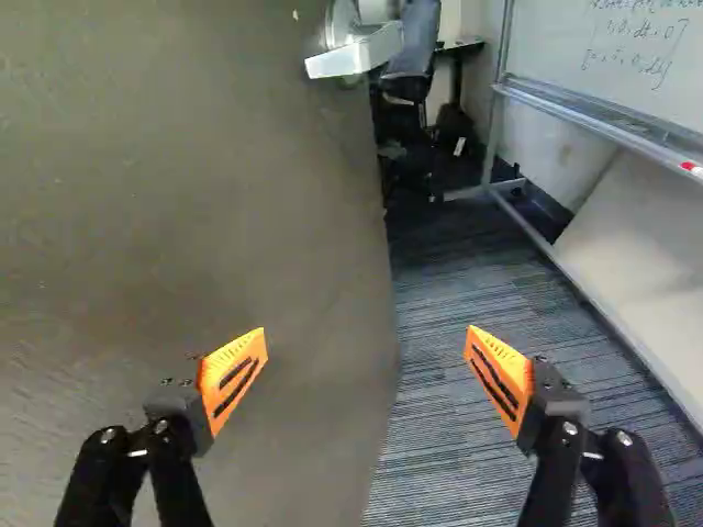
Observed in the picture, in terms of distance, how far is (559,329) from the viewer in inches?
41.39

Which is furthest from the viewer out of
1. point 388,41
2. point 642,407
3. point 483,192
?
point 483,192

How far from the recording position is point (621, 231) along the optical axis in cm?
96.7

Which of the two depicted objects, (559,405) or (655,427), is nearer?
(559,405)

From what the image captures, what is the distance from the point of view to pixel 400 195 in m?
1.980

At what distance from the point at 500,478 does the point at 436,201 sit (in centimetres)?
154.5

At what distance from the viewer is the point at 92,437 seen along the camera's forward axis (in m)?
0.097

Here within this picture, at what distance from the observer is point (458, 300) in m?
1.233

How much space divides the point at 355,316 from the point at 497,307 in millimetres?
932

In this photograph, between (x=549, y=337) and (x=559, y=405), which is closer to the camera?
(x=559, y=405)

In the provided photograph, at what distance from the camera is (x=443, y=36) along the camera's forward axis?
227.1 cm

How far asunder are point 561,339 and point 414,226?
0.978m

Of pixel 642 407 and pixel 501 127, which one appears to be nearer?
pixel 642 407

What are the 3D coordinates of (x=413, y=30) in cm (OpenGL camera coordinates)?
(28.6, 133.3, -141.3)

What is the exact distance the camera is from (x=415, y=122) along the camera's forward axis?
148.6 centimetres

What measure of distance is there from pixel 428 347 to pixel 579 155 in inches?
47.43

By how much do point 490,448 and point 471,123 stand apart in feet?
7.675

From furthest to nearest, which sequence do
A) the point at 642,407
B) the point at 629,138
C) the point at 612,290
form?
the point at 612,290, the point at 642,407, the point at 629,138

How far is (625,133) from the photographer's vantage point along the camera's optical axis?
2.352 feet

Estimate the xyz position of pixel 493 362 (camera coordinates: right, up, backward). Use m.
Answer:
(0.073, -0.049, -0.145)

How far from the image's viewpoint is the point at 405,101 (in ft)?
5.571

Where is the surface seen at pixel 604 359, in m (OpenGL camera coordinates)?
(0.893, -0.314, -0.942)

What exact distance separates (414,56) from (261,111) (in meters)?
1.672
